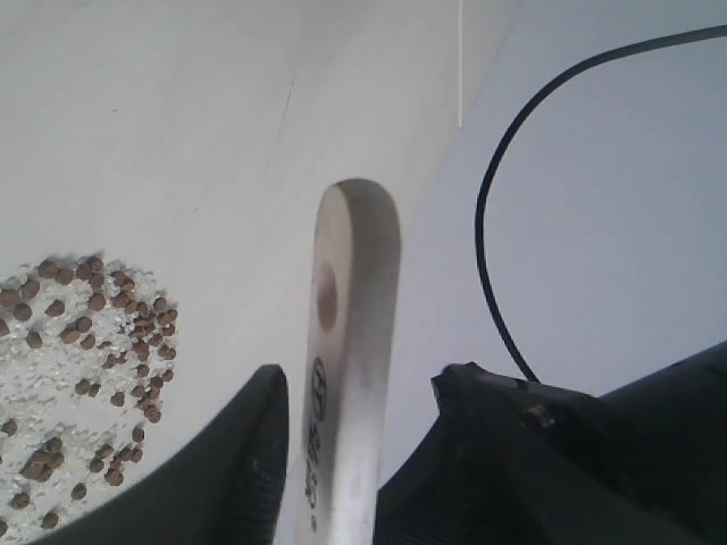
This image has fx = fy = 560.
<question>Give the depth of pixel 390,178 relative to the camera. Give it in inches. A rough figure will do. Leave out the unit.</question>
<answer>25</answer>
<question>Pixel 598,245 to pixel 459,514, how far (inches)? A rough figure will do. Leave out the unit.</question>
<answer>27</answer>
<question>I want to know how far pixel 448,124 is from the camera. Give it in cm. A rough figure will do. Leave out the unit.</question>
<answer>78</answer>
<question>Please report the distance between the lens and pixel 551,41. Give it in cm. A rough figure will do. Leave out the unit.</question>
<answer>95</answer>
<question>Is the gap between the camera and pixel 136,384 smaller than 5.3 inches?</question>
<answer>nope</answer>
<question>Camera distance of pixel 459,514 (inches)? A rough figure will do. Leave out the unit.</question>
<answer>4</answer>
